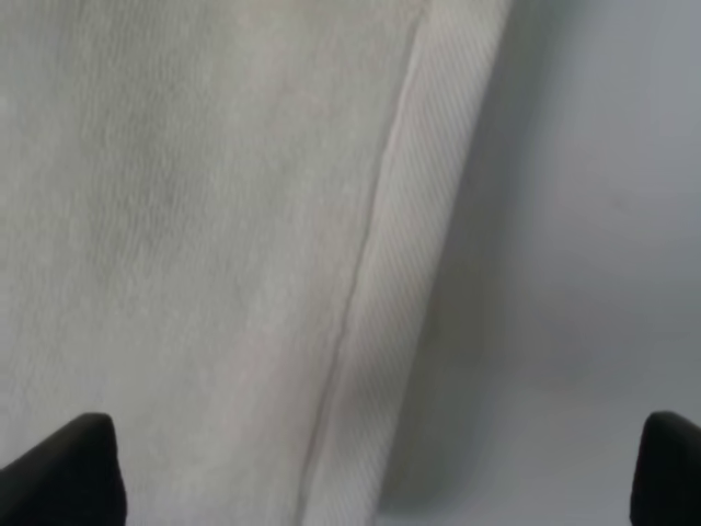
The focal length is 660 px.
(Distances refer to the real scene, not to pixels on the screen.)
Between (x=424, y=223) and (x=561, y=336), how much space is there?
0.047m

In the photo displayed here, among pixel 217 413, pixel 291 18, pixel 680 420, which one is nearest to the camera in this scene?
pixel 680 420

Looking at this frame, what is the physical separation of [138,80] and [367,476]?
0.112 metres

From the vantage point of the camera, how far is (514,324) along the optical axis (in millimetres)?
170

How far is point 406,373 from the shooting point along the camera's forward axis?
16.8 centimetres

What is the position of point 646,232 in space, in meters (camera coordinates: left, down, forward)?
(-0.073, -0.009, 0.163)

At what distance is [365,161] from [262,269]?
0.037 metres

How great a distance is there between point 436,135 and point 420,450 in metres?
0.085

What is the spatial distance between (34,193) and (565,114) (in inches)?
5.01

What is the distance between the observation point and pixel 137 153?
157 mm

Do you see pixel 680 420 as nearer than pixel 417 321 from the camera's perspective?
Yes

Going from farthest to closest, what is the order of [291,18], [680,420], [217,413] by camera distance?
[217,413]
[291,18]
[680,420]

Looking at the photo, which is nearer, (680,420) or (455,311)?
(680,420)

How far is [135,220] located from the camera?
16.1cm

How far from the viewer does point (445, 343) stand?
171 millimetres

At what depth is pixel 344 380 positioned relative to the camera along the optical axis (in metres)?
0.172

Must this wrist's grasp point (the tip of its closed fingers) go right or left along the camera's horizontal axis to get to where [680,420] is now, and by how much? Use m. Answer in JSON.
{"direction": "right", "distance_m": 0.051}

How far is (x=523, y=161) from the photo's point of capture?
0.519 feet

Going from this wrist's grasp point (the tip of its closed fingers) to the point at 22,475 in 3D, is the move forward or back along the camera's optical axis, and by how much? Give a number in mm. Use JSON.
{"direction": "back", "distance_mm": 26}

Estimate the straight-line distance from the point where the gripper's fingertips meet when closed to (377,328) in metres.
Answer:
0.052

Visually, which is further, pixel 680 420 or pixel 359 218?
pixel 359 218

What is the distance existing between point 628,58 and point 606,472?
107 mm

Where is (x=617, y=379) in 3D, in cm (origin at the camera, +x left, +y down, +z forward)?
(-7.0, 2.9, 17.3)

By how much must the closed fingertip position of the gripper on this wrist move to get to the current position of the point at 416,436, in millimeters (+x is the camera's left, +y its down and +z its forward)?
(-14, 15, 59)

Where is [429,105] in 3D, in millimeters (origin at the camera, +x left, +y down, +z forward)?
(-19, -38, 154)

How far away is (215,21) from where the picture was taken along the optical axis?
0.149 metres

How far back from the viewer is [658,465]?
108mm
